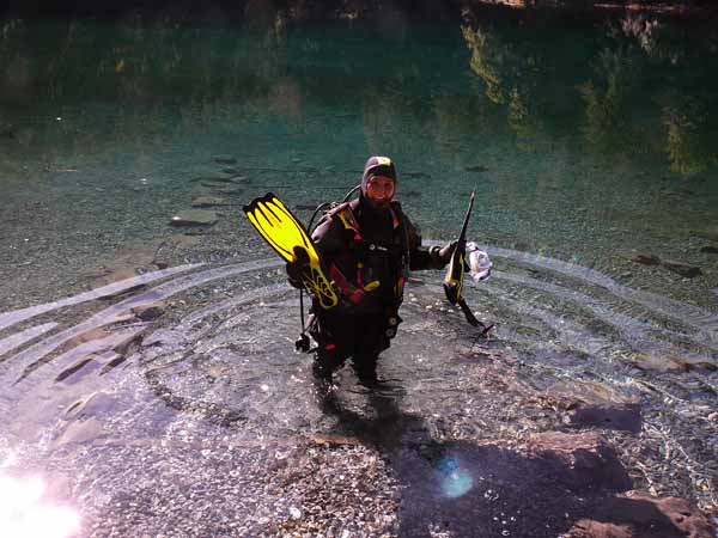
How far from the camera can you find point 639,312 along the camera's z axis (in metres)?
7.95

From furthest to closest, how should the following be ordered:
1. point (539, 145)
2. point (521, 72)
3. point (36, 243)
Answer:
1. point (521, 72)
2. point (539, 145)
3. point (36, 243)

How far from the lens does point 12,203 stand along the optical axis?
1138 centimetres

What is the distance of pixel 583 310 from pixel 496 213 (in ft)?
12.5

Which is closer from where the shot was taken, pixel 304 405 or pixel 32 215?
pixel 304 405

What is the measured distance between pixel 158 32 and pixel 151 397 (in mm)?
29693

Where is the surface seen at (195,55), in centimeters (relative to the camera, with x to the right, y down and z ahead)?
(-628, -822, 2695)

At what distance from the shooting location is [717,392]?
6375 mm

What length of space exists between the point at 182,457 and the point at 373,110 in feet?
49.5

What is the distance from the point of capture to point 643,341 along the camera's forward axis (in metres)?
7.29

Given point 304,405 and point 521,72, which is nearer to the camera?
point 304,405

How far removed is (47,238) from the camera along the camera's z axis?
32.5ft

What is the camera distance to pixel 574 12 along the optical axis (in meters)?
39.2

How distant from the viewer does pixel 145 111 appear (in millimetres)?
18266

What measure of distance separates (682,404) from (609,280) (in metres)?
2.90

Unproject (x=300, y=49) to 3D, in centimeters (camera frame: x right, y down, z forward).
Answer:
(-242, -917, 2928)

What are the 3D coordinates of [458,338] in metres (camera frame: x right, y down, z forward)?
(1.04, 0.73, 7.31)

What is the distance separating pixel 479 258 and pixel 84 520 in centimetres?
334

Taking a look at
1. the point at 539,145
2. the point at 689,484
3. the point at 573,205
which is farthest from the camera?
the point at 539,145

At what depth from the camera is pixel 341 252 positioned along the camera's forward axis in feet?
18.8

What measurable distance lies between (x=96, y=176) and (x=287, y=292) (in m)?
6.60

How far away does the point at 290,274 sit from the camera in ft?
17.8

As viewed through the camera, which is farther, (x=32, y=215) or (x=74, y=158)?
(x=74, y=158)
